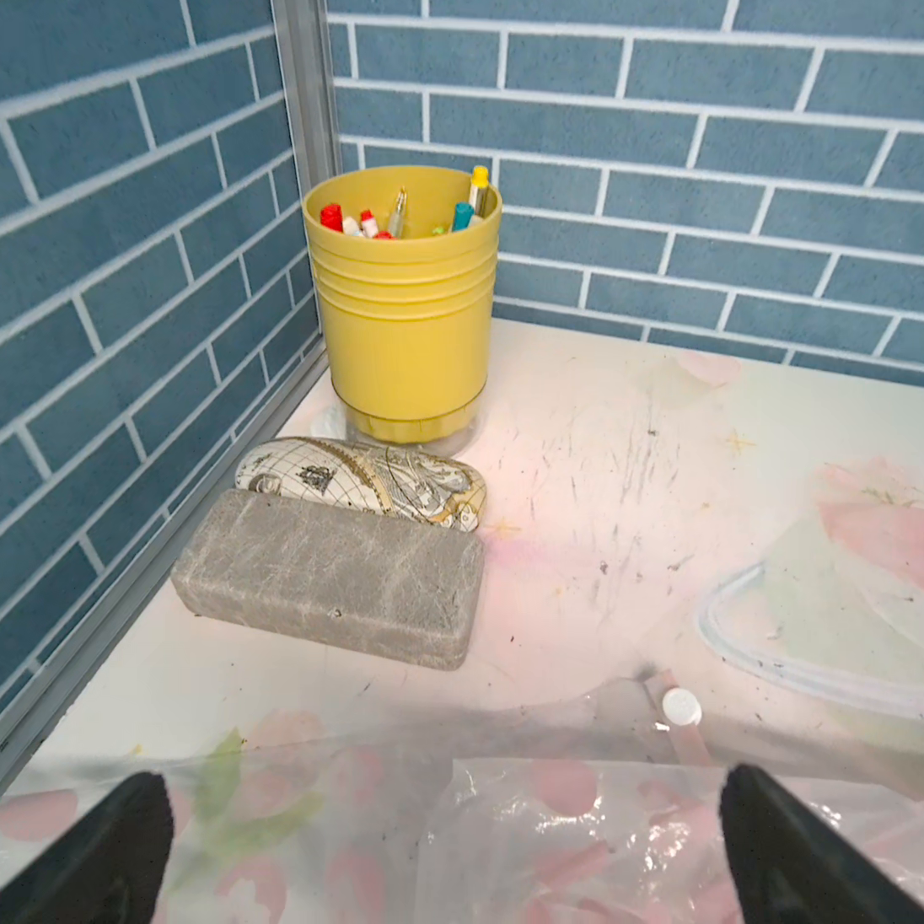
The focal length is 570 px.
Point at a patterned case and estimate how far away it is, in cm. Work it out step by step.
Pixel: (361, 483)
Endpoints: (249, 453), (484, 499)
Span in the image = √((484 - 249)² + (499 - 453)²) = 239 px
True span ≈ 15.3 cm
Distance from the camera = focal length · true span / span in the image = 570 · 15.3 / 239 = 36.5 cm
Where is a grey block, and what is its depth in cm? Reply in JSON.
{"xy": [335, 588], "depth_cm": 29.0}
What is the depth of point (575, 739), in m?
0.270
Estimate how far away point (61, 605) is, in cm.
36.3
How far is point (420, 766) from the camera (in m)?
0.263
